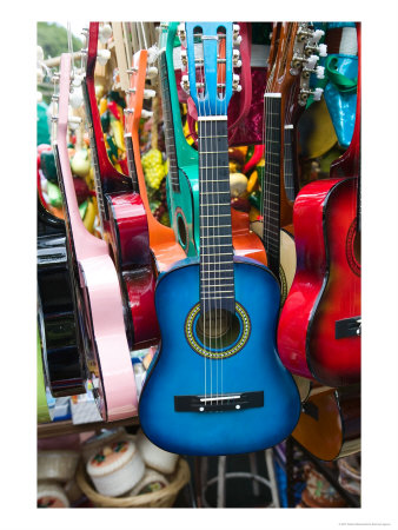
1. The length of the blue acoustic guitar at (x=217, y=302) is what?
A. 2.01 m B. 3.22 m C. 1.26 m D. 0.79 m
D
2. How far is the blue acoustic guitar at (x=217, y=302) from where the picture was taken?
A. 0.93 m B. 1.95 m C. 1.35 m
C
